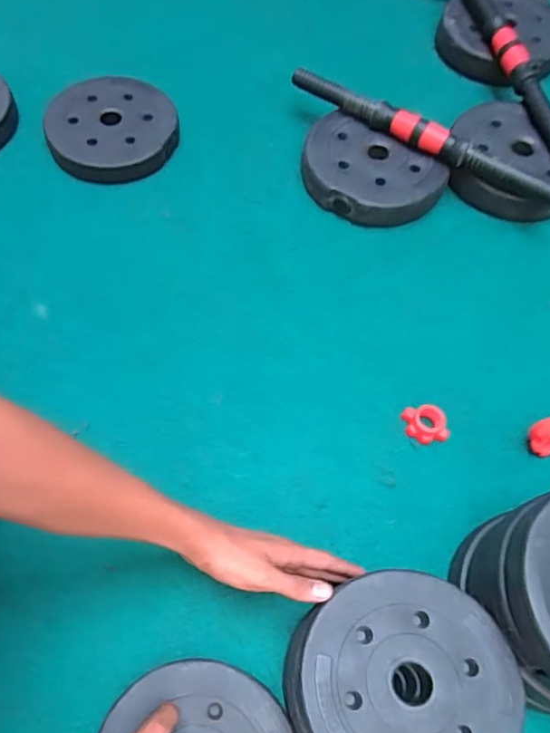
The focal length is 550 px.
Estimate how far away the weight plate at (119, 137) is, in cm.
77.5
